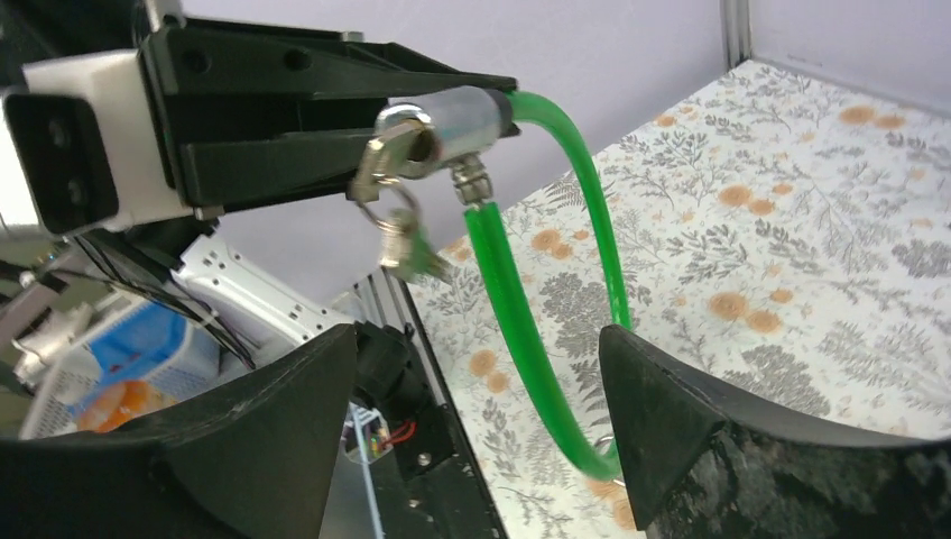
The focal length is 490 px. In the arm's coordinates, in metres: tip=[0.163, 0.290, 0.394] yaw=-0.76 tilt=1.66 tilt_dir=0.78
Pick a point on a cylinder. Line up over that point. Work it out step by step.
Cylinder: at (463, 115)
Spot straight below the gripper: below the image
Offset right in the image ≈ 0.018 m
Offset up in the image ≈ 0.041 m
Image right, in the arm's axes = (cos(yaw), sin(yaw)) = (cos(-0.76), sin(-0.76)) = (0.725, -0.689)
Image up, in the arm's axes = (-sin(yaw), cos(yaw)) = (0.689, 0.725)
Move = offset right × image right + offset up × image up = 0.018 × (0.725, -0.689) + 0.041 × (0.689, 0.725) = (0.041, 0.017) m
New position = tip + move = (0.163, 0.290) + (0.041, 0.017) = (0.204, 0.307) m
Distance to move = √(0.041² + 0.017²) = 0.044 m
Already lined up (within 0.02 m)? 0.044 ≥ 0.02, so no
